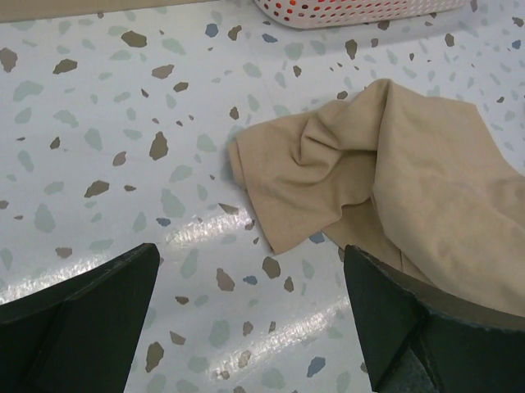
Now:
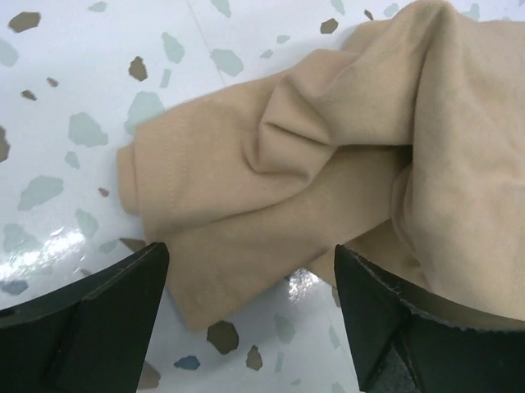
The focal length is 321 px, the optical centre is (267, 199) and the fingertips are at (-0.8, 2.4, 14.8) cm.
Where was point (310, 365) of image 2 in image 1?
[322, 294]
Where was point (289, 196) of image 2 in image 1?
[318, 179]
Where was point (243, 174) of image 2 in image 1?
[292, 165]
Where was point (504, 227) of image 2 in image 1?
[428, 196]
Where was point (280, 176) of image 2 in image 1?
[313, 166]
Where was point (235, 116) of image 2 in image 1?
[287, 133]
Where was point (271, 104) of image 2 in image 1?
[307, 127]
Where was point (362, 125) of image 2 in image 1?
[354, 139]
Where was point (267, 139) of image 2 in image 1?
[305, 145]
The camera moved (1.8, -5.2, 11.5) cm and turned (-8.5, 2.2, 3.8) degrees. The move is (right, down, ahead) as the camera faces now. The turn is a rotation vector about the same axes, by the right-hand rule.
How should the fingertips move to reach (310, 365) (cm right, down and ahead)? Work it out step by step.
Match in image 1: (322, 294)
Lens distortion: small
Corrected for the turn = (322, 294) rotated by (8.5, -2.2, -3.8) degrees = (312, 240)
Disparity in y = 240 − 365 = -125 px
Pixels from centre = 240 − 199 = 41 px
Depth = (focal length × move down − pixels from centre × move ahead) / disparity = (321 × (-5.2) − 41 × 11.5) / (-125) = (-1669.2 − 471.5) / (-125) = -2140.7 / (-125) = 17.1 cm
Right of the camera ≈ 2.3 cm
Down from the camera ≈ 9.0 cm
From the fingertips = (right, down, depth) − fingertips = (2.3, 9.0, 17.1) − (-0.8, 2.4, 14.8) = (3.1, 6.6, 2.3) cm
Between the fingers? no
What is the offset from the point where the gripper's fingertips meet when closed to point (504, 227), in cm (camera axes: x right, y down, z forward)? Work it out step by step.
Match in image 1: (428, 196)
Lens distortion: small
Corrected for the turn = (428, 196) rotated by (8.5, -2.2, -3.8) degrees = (413, 138)
Disparity in x = 413 − 504 = -91 px
Pixels from centre = 413 − 267 = 146 px
Depth = (focal length × move right − pixels from centre × move ahead) / disparity = (321 × 1.8 − 146 × 11.5) / (-91) = (577.8 − 1679) / (-91) = -1101.2 / (-91) = 12.1 cm
Right of the camera = (x − centre x) × depth / focal length = (504 − 267) × 12.1 / 321 = 8.9 cm
Down from the camera = (y − centre y) × depth / focal length = (227 − 199) × 12.1 / 321 = 1.1 cm
From the fingertips = (right, down, depth) − fingertips = (8.9, 1.1, 12.1) − (-0.8, 2.4, 14.8) = (9.7, -1.3, -2.7) cm
Between the fingers? no
